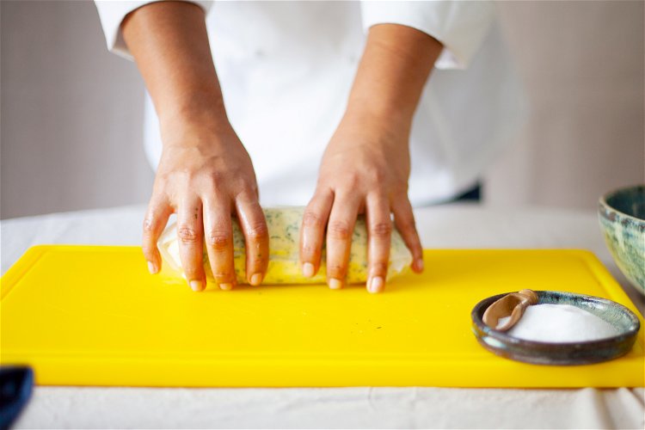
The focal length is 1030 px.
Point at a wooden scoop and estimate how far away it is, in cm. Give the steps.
Pixel: (509, 309)
Edge pixels: (484, 323), (535, 292)
Size in pixels = √((535 − 484)² + (323 − 292)²) = 60 px
Real size ≈ 4.3 cm
Distance from the camera = focal length × real size / size in pixels = 1030 × 4.3 / 60 = 73.8 cm
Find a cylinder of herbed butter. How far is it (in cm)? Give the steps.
Pixel: (288, 252)
Edge pixels: (159, 248), (410, 254)
Size in pixels = √((410 − 159)² + (254 − 248)²) = 251 px
Real size ≈ 20.8 cm
Distance from the camera = focal length × real size / size in pixels = 1030 × 20.8 / 251 = 85.4 cm
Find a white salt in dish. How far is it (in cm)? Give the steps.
Pixel: (559, 324)
Edge pixels: (498, 322), (617, 330)
Size in pixels = √((617 − 498)² + (330 − 322)²) = 119 px
Real size ≈ 8.3 cm
Distance from the camera = focal length × real size / size in pixels = 1030 × 8.3 / 119 = 71.8 cm
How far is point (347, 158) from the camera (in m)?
0.87
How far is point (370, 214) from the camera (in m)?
0.84
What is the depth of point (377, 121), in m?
0.90
